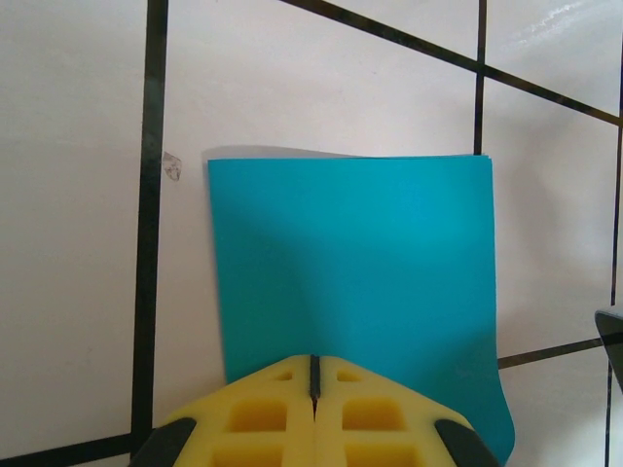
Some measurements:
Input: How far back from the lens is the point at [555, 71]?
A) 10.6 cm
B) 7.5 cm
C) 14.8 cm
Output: C) 14.8 cm
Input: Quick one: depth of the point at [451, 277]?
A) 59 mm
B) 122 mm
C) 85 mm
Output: B) 122 mm
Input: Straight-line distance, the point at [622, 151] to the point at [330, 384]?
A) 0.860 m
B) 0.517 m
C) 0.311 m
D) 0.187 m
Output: D) 0.187 m
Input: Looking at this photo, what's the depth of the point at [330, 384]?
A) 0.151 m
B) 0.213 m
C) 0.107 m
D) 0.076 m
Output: D) 0.076 m
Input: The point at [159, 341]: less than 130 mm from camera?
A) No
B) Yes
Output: B) Yes
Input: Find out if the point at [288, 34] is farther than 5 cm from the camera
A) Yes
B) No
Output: A) Yes
